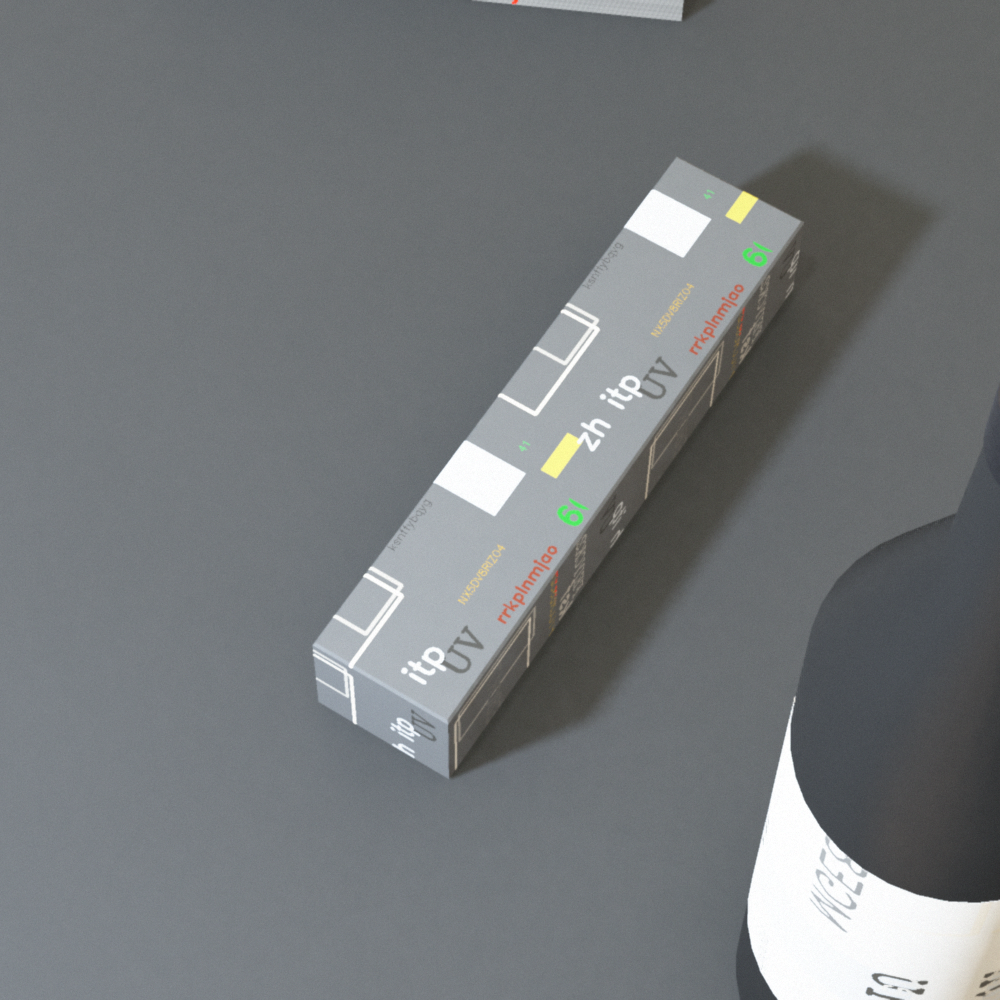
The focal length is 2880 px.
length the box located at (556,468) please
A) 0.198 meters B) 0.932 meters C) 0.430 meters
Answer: A
